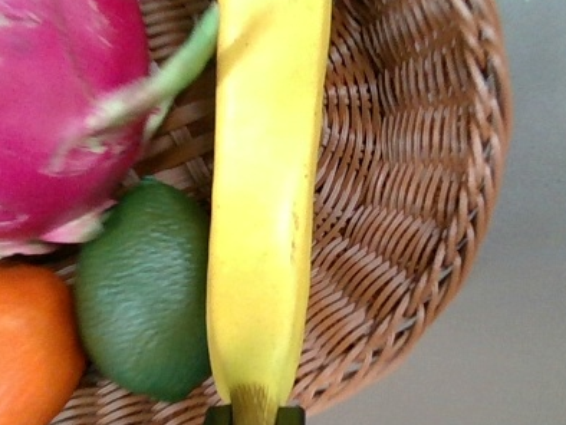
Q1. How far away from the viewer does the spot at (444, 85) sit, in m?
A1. About 0.219 meters.

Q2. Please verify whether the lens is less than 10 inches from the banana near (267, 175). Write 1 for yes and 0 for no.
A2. 1

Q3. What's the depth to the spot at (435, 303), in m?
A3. Maybe 0.217 meters.

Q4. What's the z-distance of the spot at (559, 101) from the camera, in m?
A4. Maybe 0.280 meters.

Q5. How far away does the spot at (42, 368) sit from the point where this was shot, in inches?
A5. 7.9 inches.

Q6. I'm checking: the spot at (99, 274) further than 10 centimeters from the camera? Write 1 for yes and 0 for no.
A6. 1

